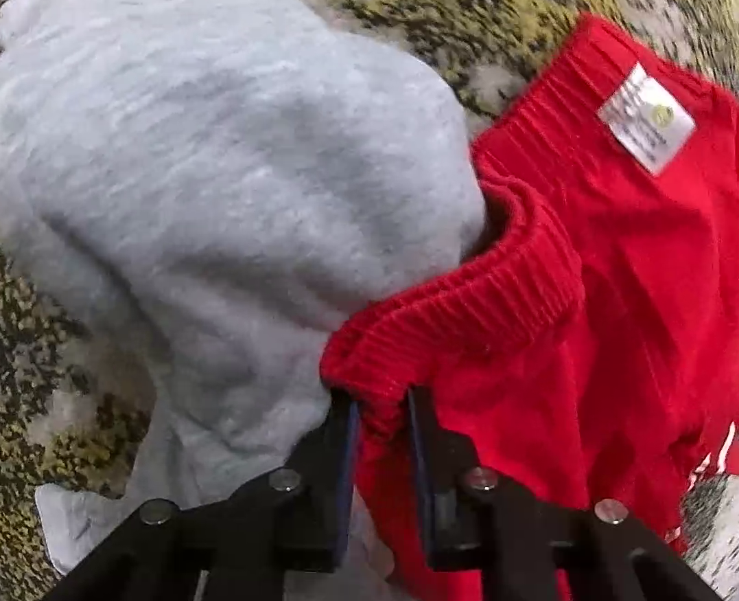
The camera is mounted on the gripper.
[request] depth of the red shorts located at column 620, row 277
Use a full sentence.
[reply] From the viewpoint of this photo, the red shorts located at column 620, row 277 are 12.1 centimeters away.
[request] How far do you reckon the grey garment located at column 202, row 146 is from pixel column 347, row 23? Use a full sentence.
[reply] The distance separating the grey garment located at column 202, row 146 and pixel column 347, row 23 is roughly 9.3 centimeters.
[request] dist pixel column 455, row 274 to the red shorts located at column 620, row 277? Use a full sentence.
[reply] The red shorts located at column 620, row 277 lie at a distance from pixel column 455, row 274 of about 6.8 centimeters.
